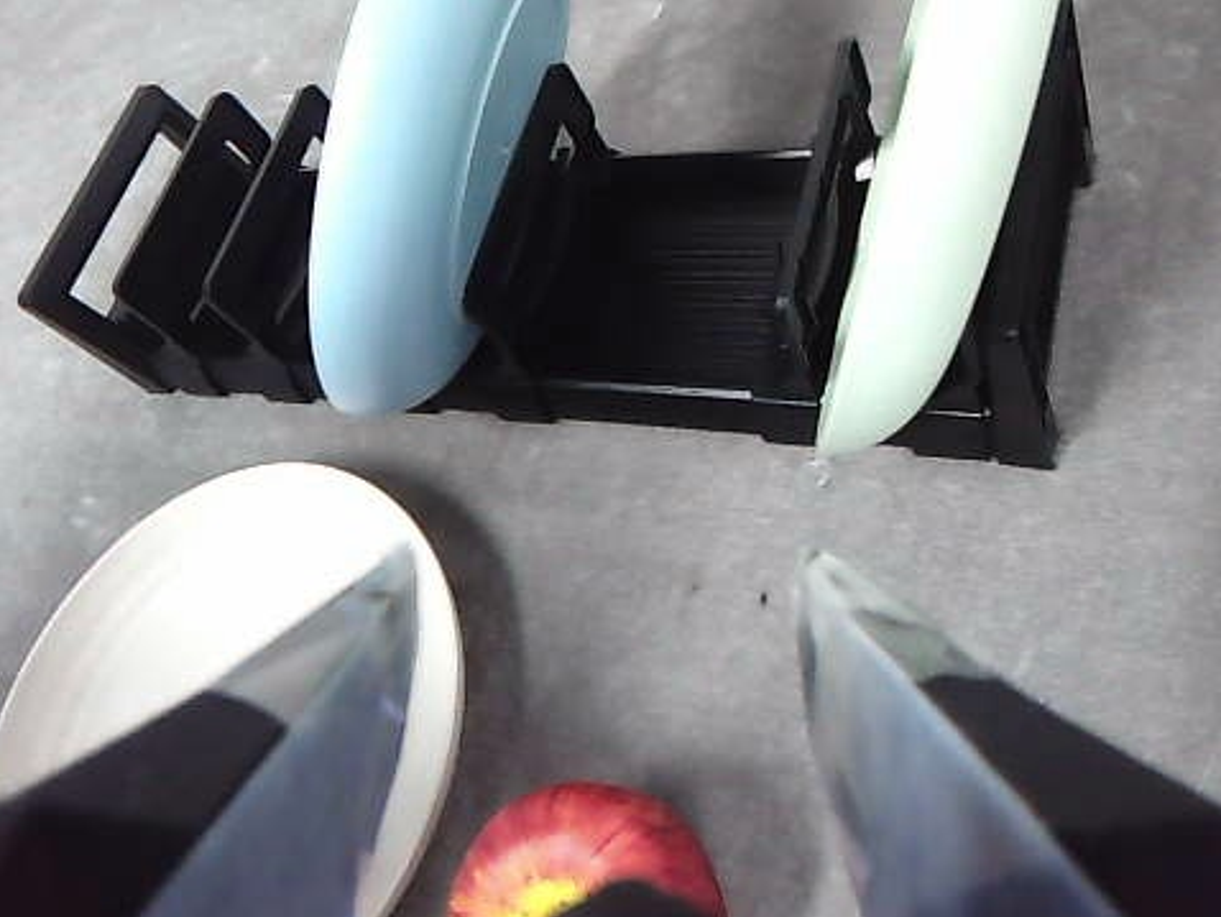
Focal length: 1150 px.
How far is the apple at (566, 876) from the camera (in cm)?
29.6
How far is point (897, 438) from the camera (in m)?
0.365
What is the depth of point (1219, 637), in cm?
30.6
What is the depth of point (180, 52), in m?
0.679
